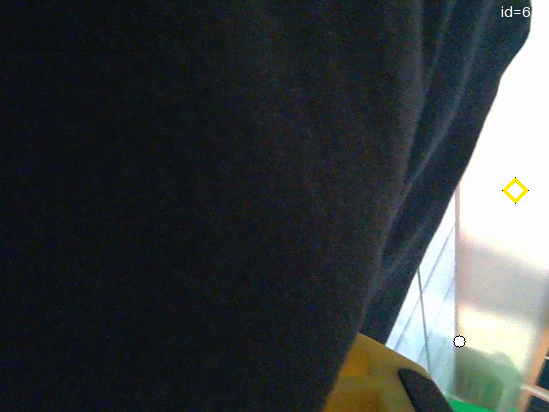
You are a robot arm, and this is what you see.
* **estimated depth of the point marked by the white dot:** 56.9 centimeters
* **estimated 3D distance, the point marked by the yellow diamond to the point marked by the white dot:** 36.0 centimeters
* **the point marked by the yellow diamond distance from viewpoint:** 31.7 centimeters
